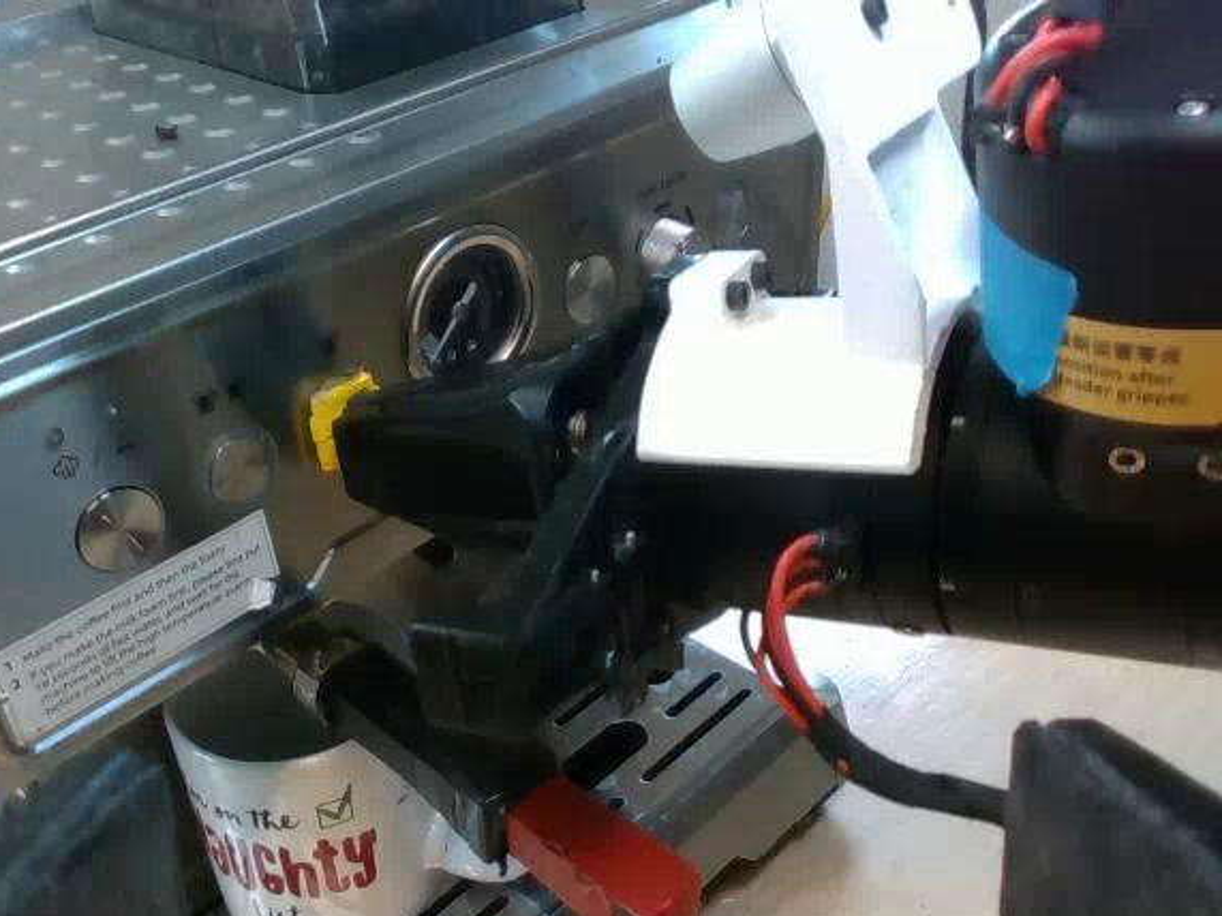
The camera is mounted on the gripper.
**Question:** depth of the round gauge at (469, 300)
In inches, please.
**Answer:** Around 13.0 in.

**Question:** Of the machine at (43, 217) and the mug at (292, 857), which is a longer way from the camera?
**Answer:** The mug.

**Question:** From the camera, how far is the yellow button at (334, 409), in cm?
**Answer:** Around 30.3 cm.

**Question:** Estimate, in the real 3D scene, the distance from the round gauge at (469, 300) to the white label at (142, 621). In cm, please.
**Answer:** Around 11.3 cm.

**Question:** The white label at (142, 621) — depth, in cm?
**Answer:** Around 28.9 cm.

